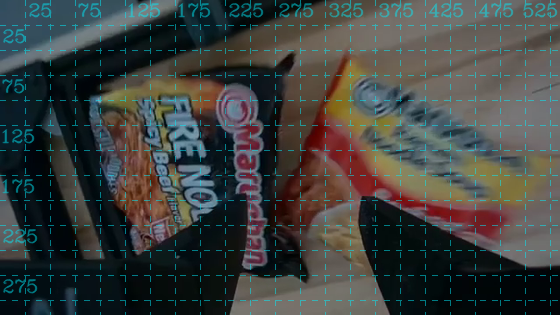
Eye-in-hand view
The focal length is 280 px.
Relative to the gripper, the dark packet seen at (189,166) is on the left.
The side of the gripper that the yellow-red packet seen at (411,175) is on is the right.
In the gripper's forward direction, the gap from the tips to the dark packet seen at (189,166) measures 0.041 metres.
